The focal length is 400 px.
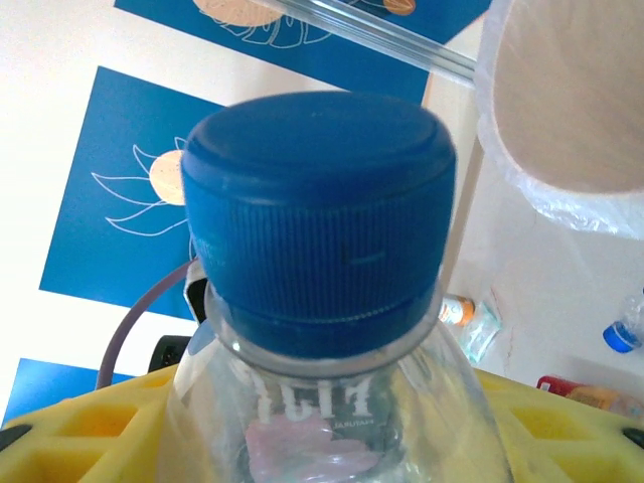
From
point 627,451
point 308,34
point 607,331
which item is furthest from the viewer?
point 308,34

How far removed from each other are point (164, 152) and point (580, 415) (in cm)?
77.0

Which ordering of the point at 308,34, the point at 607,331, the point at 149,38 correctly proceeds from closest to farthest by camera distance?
1. the point at 607,331
2. the point at 149,38
3. the point at 308,34

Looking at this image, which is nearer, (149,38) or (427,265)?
(427,265)

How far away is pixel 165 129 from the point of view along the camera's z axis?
0.730m

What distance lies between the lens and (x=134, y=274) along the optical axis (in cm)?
74.3

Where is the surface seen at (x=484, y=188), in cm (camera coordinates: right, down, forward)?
(32.1, -10.3, 77.0)

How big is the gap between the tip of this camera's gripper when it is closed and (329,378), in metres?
0.028

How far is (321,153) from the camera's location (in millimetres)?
60

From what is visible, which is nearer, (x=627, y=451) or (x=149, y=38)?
(x=627, y=451)

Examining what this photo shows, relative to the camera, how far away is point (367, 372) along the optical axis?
0.224ft

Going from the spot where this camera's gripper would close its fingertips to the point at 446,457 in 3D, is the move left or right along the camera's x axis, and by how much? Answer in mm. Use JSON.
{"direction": "right", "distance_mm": 21}

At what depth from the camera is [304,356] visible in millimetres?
67

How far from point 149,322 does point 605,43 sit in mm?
766

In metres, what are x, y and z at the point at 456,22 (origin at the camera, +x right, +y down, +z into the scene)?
(0.252, -0.404, 0.724)

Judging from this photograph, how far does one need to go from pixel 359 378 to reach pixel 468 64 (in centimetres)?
91.9

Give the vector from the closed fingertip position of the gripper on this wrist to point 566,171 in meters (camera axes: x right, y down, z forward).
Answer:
(0.159, -0.079, 0.161)

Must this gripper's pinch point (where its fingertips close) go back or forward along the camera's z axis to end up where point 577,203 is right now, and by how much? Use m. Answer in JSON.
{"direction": "forward", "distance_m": 0.103}

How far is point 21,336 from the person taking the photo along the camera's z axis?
0.726 m

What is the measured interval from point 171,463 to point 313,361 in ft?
0.102

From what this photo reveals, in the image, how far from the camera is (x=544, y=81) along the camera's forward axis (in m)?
0.294

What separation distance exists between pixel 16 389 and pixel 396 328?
921 millimetres

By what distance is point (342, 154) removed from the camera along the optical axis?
6.0cm

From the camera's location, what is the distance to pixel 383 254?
0.060m

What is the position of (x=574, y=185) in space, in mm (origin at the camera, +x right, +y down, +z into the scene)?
(129, -28, 199)

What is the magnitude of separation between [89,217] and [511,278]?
746 mm
